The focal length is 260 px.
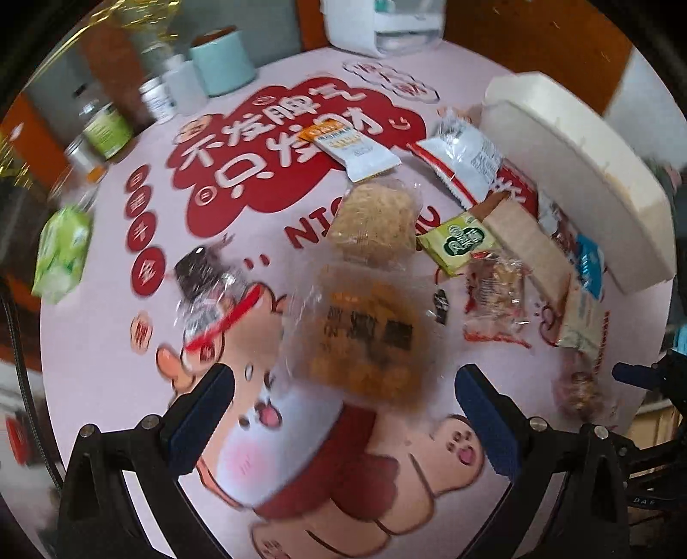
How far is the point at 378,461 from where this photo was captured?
0.158m

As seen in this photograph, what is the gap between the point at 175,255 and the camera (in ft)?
0.750

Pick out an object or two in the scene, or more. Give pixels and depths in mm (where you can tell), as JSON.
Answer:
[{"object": "orange snack pack", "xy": [364, 340], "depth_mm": 151}, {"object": "round table", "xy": [107, 267]}, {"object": "countertop appliance", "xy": [382, 26]}]

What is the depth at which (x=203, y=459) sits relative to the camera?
6.30 inches

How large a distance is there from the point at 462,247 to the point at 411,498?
7.74 inches

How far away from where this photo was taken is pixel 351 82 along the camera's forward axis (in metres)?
0.332

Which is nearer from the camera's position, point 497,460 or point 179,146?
point 497,460

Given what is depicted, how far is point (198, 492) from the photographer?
148mm

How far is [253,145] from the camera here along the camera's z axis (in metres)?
0.280

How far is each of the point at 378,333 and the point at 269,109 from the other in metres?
0.359

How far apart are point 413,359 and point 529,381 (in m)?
0.119

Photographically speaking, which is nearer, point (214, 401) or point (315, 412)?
point (214, 401)

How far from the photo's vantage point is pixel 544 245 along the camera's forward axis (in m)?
0.194

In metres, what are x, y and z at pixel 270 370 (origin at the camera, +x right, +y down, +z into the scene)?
(-0.053, 0.058, 0.186)

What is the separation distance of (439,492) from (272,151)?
371 mm

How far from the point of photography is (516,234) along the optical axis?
20.1 centimetres

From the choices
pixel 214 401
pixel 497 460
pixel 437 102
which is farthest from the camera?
pixel 437 102

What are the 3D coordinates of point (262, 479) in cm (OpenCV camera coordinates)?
(-5.9, 14.0, 15.5)
